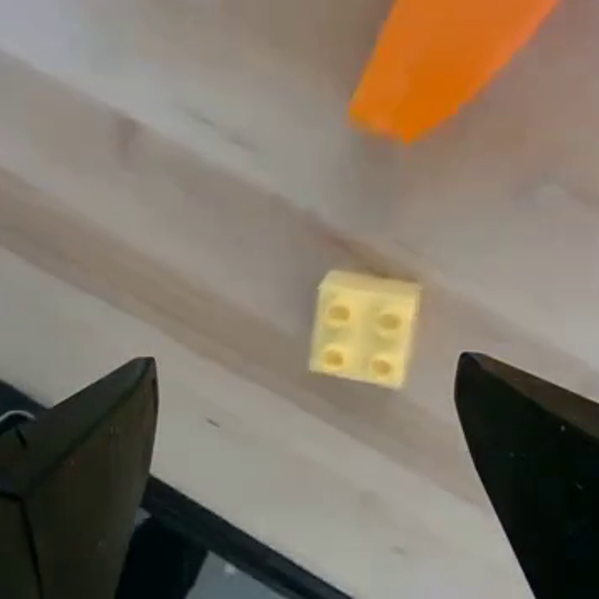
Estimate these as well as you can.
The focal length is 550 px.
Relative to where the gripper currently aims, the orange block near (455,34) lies 37 mm right and 69 mm up.
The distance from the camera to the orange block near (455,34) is 138 mm.
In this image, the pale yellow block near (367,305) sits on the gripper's right.
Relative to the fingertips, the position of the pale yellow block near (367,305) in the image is higher.
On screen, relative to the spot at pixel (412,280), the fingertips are lower.
